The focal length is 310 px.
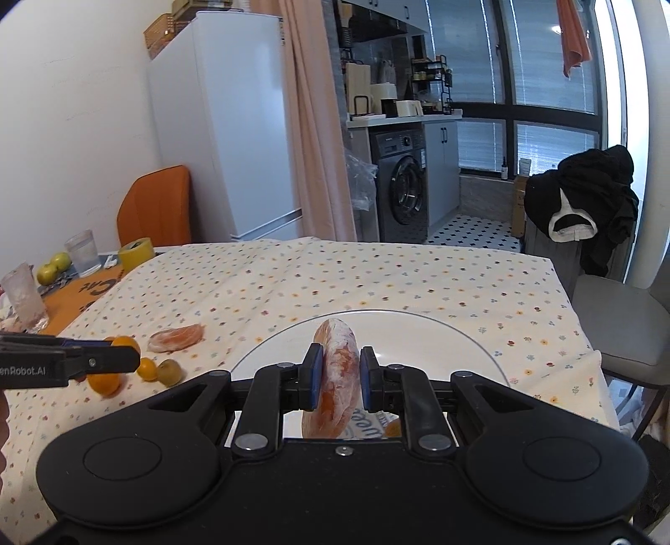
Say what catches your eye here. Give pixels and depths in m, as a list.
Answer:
- peeled pomelo segment (335, 377): 0.121 m

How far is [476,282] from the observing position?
36.4 cm

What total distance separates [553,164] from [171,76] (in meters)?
2.639

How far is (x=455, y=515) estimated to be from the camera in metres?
0.037

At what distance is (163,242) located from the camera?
1.112 m

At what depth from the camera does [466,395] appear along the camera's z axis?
7.6 cm

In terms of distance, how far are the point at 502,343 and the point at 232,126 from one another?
1.031 meters

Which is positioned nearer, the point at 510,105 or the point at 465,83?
the point at 510,105

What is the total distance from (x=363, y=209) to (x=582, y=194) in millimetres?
1041

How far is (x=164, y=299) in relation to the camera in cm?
42.1

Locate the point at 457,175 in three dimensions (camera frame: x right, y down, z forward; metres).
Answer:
(0.961, -0.866, 2.452)

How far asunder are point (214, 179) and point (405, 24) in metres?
1.881

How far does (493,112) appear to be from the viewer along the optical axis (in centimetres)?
212.5

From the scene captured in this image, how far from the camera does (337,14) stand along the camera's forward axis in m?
1.210

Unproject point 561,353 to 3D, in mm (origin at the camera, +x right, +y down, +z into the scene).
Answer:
(206, 72, 238)

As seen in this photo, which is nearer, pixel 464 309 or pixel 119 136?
pixel 464 309

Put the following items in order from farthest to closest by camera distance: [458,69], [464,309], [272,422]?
[458,69]
[464,309]
[272,422]

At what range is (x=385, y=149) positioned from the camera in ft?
5.258
